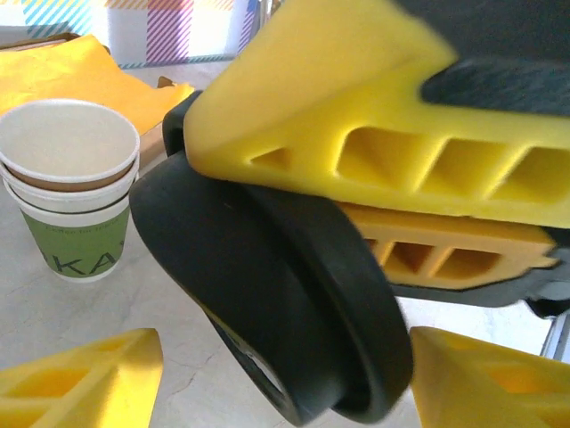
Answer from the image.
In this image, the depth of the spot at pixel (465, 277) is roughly 3 inches.
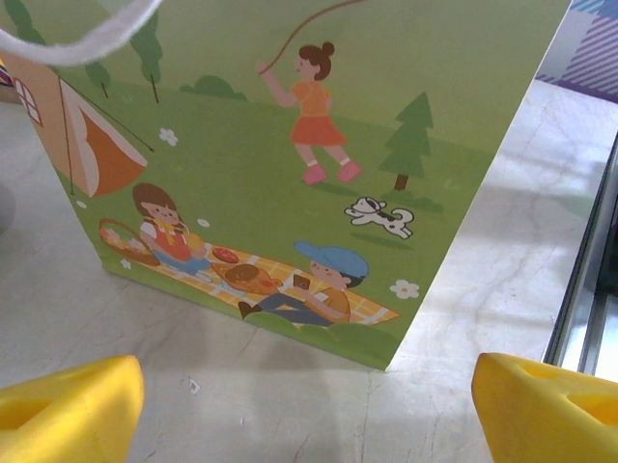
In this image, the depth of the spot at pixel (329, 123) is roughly 5 inches.
